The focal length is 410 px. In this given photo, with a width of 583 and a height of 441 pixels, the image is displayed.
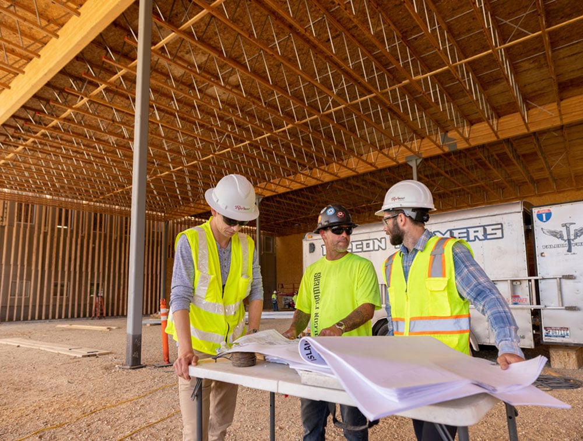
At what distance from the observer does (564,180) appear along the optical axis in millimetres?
19422

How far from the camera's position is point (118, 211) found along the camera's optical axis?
23.5 meters

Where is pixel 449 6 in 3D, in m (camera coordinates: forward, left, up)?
(8.79, -3.41, 4.64)

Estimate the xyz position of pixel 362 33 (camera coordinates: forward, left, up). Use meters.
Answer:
(9.59, -1.69, 4.42)

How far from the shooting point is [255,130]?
14406mm

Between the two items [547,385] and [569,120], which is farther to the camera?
[569,120]

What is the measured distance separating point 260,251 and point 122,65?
70.7 feet

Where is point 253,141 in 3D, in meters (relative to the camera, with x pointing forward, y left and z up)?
(13.87, 1.30, 2.71)

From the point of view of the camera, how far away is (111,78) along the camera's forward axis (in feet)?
35.2

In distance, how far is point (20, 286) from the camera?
2038 centimetres

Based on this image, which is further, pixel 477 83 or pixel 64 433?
pixel 477 83

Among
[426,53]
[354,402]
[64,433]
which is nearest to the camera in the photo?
[354,402]

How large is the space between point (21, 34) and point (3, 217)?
14.0 meters

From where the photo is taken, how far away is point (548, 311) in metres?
6.95

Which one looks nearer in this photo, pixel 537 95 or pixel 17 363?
pixel 17 363

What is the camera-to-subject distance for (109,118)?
12805 millimetres

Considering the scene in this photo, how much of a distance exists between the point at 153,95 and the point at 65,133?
3845 mm

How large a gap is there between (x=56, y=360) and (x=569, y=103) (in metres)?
14.9

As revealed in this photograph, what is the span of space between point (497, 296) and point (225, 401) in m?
1.80

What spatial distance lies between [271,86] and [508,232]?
6.59 metres

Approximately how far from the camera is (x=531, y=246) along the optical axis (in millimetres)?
7766

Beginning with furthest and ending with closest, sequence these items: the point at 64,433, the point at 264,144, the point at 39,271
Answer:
the point at 39,271
the point at 264,144
the point at 64,433

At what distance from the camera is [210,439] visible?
8.69ft
